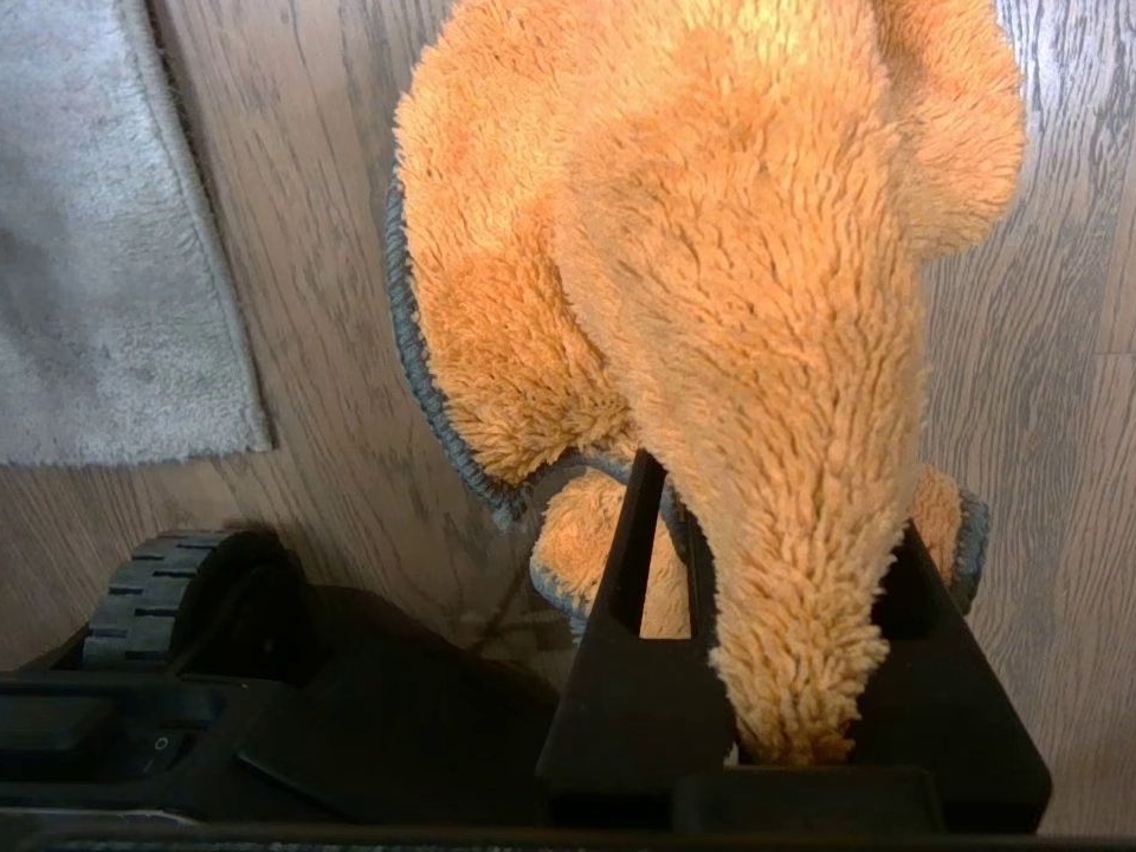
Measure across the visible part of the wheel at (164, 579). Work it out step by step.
Real size ≈ 7.0 cm
Endpoints: (142, 544), (203, 638)
Size in pixels = sqrt((203 - 142)^2 + (638 - 544)^2) = 112 px
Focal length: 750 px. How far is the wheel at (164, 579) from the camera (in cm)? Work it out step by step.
Distance = focal length * real size / size in pixels = 750 * 7.0 / 112 = 46.9 cm
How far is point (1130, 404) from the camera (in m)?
0.476
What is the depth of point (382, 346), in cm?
47.4
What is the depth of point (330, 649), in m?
0.539
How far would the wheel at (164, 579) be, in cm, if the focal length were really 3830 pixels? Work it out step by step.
Distance = focal length * real size / size in pixels = 3830 * 7.0 / 112 = 239.4 cm
